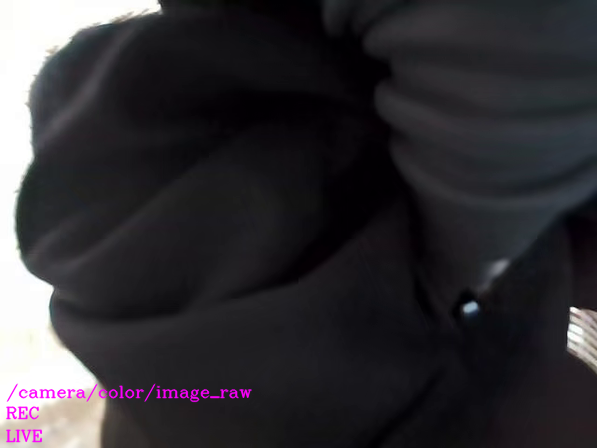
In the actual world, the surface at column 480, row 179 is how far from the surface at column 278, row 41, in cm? 5.2
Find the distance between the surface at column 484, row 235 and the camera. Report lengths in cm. 7.1
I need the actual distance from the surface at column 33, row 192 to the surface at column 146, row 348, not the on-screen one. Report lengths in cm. 4.5
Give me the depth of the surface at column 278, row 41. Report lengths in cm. 6.2
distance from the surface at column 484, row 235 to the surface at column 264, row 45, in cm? 6.7
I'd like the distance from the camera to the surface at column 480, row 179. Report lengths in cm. 6.1
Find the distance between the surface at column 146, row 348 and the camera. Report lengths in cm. 6.6
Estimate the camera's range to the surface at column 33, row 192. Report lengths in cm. 6.7
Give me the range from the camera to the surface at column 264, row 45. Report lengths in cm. 6.3
